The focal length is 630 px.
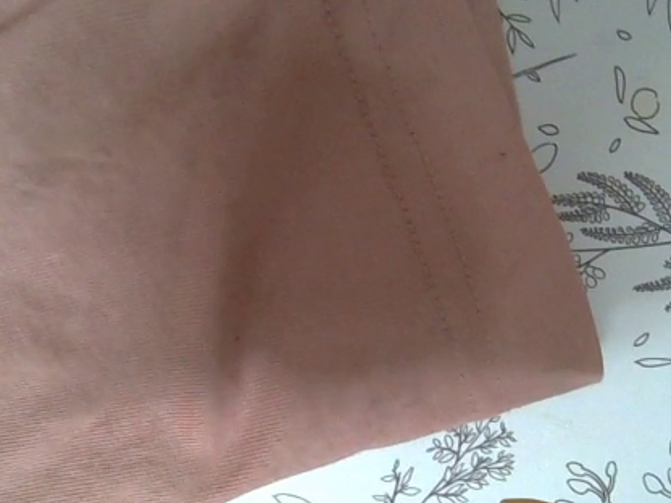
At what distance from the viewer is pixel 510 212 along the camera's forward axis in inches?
5.02

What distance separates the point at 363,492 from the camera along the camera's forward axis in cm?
13.4

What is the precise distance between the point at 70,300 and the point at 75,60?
0.154ft

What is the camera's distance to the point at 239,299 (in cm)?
12.8

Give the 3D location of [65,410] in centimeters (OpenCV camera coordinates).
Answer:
(-5.7, 3.3, 12.9)

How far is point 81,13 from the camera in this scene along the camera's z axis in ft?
0.394

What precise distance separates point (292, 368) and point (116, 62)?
0.226ft

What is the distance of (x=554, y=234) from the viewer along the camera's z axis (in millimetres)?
128

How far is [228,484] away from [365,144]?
0.077 metres

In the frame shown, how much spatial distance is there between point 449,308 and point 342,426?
3.3 cm

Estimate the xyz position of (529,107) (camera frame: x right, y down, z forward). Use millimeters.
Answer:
(38, -28, 126)

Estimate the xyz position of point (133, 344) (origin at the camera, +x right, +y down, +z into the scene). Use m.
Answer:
(-0.042, 0.019, 0.128)

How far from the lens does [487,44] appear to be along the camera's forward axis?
12.4 cm

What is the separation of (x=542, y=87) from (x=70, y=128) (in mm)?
92

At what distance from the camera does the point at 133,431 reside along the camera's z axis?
0.130 meters

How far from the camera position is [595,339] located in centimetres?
12.8

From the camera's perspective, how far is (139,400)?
0.129m

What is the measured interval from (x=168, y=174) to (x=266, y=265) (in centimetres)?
2.6
